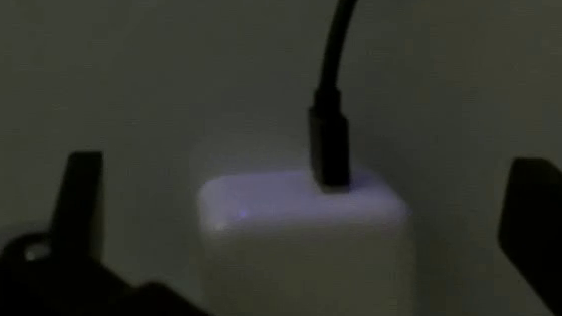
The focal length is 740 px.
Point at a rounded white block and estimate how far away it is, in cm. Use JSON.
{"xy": [304, 247], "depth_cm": 15.1}
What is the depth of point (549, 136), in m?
0.174
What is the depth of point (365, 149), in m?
0.173
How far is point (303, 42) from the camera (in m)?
0.167
